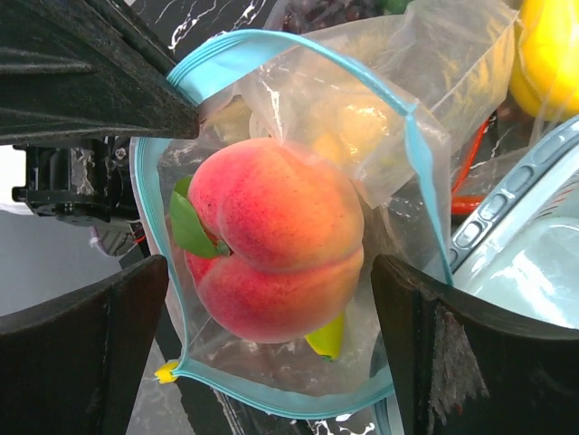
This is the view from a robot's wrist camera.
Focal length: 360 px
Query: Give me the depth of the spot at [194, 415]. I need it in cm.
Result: 39.1
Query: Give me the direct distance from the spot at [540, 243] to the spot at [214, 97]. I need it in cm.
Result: 28.0
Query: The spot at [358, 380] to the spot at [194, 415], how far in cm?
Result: 29.5
